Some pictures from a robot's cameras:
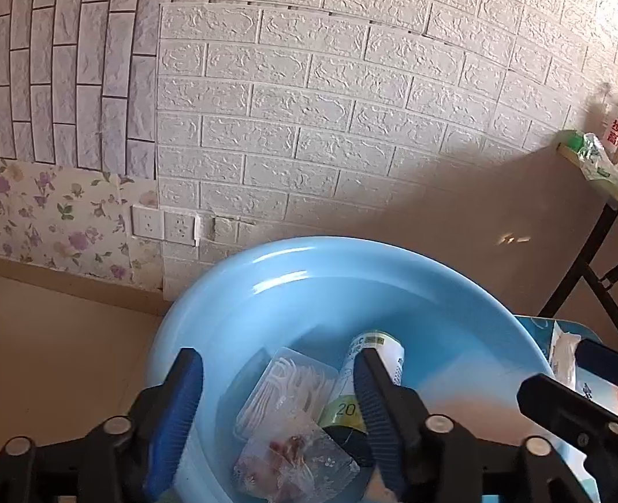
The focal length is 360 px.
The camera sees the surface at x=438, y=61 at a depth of 586 mm.
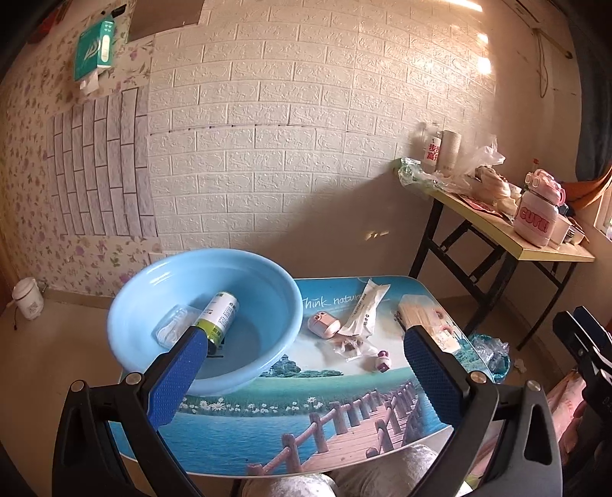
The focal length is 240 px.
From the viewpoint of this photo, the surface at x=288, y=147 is 703 mm away.
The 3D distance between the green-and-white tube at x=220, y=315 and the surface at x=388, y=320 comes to 285 mm.
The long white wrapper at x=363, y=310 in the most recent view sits 378 mm from the camera.
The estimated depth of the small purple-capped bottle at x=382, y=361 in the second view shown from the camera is 294 mm.
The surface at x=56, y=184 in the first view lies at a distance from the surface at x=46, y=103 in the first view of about 223 mm.
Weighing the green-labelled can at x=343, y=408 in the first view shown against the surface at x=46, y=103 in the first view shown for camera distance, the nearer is the green-labelled can at x=343, y=408 in the first view shown.
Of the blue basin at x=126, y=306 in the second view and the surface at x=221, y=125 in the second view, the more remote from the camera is the surface at x=221, y=125 in the second view.
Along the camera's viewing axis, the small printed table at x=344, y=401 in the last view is 257 mm out.
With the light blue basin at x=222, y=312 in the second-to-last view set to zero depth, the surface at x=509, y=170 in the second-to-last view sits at 490 mm.
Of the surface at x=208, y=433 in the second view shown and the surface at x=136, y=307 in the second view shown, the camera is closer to the surface at x=208, y=433 in the second view shown.
